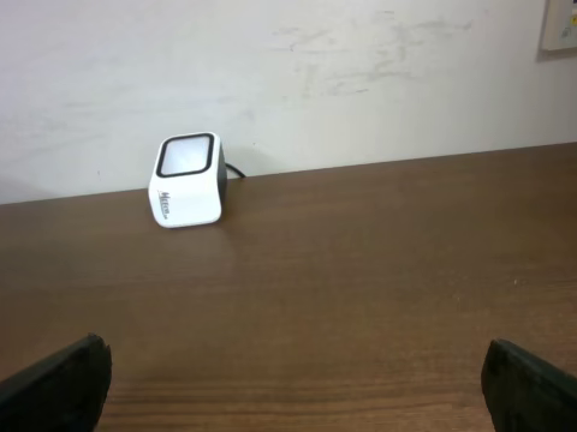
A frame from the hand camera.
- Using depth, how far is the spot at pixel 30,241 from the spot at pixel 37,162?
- Around 16.6 centimetres.
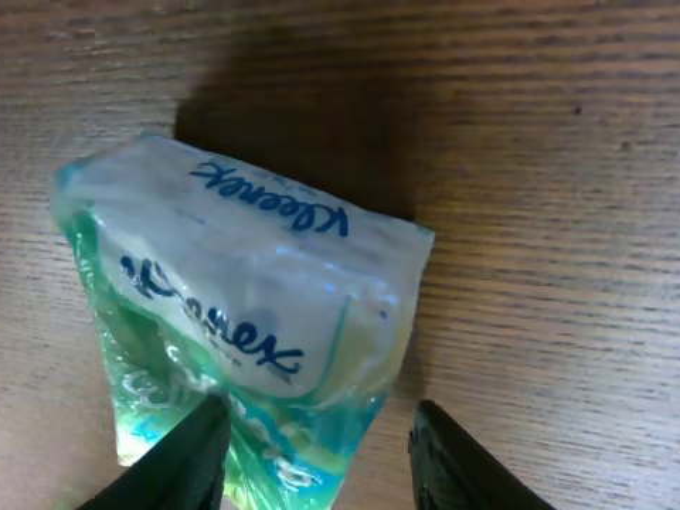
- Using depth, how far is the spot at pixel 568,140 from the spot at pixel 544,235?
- Around 1.5 centimetres.
